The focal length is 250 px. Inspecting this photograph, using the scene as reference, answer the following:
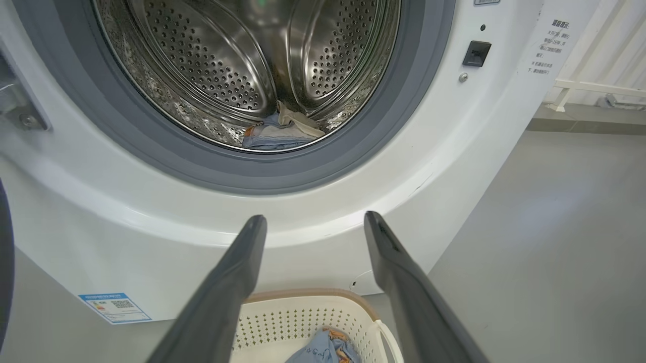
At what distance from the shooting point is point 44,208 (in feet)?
0.771

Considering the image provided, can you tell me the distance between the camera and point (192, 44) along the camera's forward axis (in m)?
0.487

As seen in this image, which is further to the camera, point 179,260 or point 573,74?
point 573,74

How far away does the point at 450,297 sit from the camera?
1.681 ft

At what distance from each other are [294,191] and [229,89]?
379 mm

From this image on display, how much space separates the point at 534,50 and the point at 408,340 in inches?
11.08

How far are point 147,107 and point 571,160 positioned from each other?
1.470 m

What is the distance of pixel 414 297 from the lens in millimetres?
65

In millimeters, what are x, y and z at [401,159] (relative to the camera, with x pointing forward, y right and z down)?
(298, 98, -20)

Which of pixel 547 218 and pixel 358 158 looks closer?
pixel 358 158

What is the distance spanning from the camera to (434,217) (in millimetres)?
352

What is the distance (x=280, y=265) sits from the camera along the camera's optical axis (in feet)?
1.188

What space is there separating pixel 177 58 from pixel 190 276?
1.405 ft

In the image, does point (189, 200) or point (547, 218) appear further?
point (547, 218)

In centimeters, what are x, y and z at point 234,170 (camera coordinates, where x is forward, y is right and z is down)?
(28.1, -9.6, -0.7)

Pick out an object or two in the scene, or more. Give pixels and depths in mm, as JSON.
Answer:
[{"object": "steel drum", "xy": [226, 61], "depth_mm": 516}]

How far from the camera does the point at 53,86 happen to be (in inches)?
7.35

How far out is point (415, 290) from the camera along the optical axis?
0.066m
